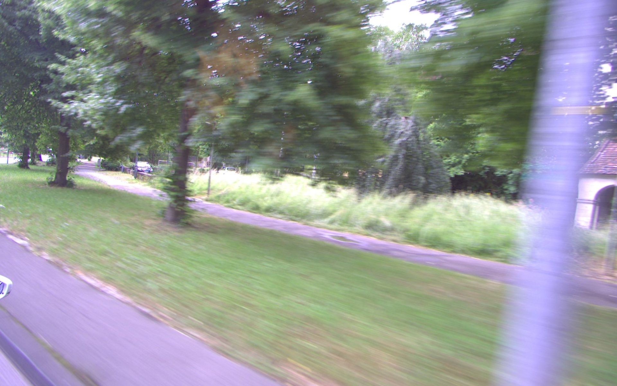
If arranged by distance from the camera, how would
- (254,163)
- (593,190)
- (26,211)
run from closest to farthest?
(593,190)
(254,163)
(26,211)

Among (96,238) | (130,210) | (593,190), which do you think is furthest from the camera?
(130,210)

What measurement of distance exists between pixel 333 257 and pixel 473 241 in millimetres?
6022

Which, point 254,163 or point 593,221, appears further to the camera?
point 254,163

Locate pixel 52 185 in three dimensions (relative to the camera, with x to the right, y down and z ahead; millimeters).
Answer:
(-10946, -652, 13490)

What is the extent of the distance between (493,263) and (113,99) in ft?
34.8

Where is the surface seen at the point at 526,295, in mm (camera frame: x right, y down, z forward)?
(3604, 1498, 5280)

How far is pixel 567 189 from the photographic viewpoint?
74.4 inches

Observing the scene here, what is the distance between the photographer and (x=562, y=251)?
1.89m

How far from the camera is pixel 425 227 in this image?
11.1m

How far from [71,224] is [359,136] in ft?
20.2

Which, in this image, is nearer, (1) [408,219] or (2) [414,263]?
(2) [414,263]

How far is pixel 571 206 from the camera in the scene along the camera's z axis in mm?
1878

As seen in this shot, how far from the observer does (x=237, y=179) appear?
21.0 meters

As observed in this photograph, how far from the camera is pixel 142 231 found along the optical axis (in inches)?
260

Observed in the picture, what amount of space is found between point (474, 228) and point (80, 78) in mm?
12683

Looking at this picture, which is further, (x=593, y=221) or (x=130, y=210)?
(x=130, y=210)

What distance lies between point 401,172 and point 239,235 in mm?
11079

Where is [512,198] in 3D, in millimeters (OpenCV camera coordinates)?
(15086, -213, 23589)

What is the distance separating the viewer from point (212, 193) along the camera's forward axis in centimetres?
1695

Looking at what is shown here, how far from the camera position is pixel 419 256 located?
28.2 feet

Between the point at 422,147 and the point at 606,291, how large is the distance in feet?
35.6

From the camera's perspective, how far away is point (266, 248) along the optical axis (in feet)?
20.9
